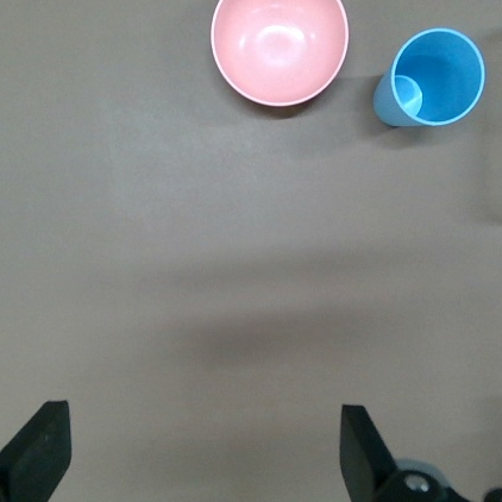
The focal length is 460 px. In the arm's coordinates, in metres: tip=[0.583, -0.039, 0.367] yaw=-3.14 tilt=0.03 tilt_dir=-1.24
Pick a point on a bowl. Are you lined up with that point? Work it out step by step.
Bowl: pixel (280, 22)
Going straight down, the gripper lands at: (230, 271)
Offset right in the picture ≈ 0.055 m
Offset up in the picture ≈ 0.266 m
Picture right, in the arm's axes = (cos(yaw), sin(yaw)) = (cos(-3.14), sin(-3.14)) = (-1.000, -0.002)
Picture up, in the arm's axes = (-sin(yaw), cos(yaw)) = (0.002, -1.000)
Move = offset right * picture right + offset up * picture up = 0.055 * (-1.000, -0.002) + 0.266 * (0.002, -1.000) = (-0.054, -0.266) m
Target = tip + move = (0.583, -0.039) + (-0.054, -0.266) = (0.529, -0.305) m
Distance to move = sqrt((-0.054)^2 + (-0.266)^2) = 0.271 m
Lined up (within 0.02 m)? 0.271 >= 0.02, so no
